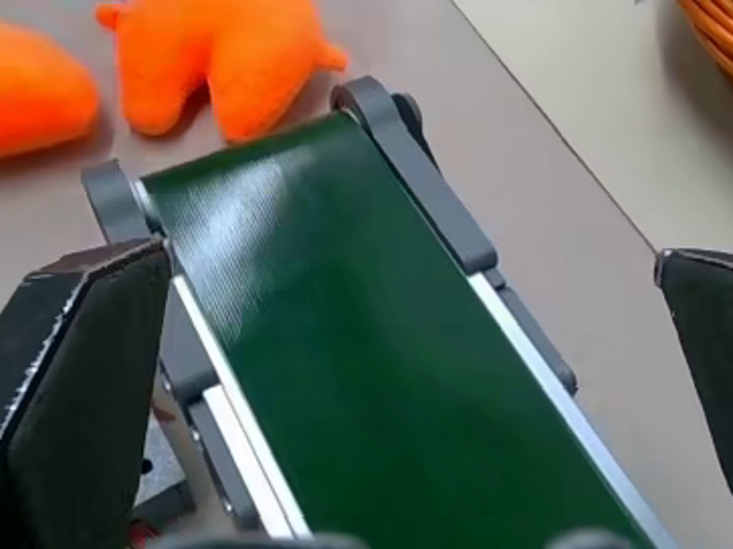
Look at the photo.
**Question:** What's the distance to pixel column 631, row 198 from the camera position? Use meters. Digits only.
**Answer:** 0.343

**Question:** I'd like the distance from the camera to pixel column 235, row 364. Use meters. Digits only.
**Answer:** 0.224

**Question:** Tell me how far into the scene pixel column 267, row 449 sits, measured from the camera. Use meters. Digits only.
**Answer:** 0.213

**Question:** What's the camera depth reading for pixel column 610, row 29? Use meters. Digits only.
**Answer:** 0.401

